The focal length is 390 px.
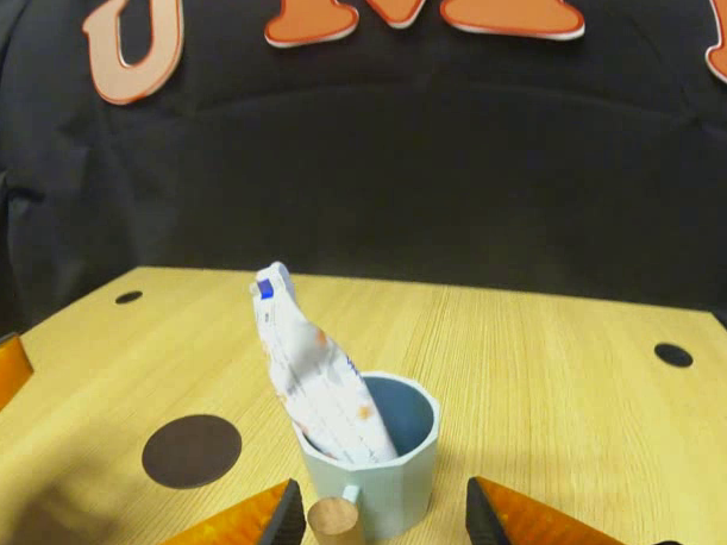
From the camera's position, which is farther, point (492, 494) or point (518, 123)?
point (518, 123)

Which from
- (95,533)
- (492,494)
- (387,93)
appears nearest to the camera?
(492,494)

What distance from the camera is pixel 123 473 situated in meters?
0.227

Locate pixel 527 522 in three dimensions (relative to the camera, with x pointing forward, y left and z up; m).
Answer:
(0.087, -0.052, -0.087)

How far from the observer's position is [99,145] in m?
0.578

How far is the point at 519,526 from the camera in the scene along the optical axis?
0.085 meters

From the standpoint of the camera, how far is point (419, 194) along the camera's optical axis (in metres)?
0.467

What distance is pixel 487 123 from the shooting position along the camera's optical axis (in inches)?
15.23

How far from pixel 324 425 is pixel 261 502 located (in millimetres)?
50

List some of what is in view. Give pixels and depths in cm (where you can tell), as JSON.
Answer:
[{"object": "pale blue cup", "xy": [393, 478], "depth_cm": 14.5}, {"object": "dark round coaster", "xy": [193, 450], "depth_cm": 25.9}, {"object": "wooden handle", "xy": [337, 532], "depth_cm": 11.1}, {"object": "wooden desktop", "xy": [564, 407], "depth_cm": 27.9}, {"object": "white toothpaste tube", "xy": [319, 371]}]

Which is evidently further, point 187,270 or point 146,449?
point 187,270

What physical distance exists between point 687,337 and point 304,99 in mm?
598

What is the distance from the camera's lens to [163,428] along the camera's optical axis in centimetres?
28.2

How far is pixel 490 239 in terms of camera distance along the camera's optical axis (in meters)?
0.470

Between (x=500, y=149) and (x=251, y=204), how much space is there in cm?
36.0

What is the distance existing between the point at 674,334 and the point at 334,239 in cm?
49.1

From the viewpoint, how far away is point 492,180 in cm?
42.4

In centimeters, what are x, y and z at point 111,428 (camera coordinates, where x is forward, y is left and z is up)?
(27.9, 24.8, -15.9)
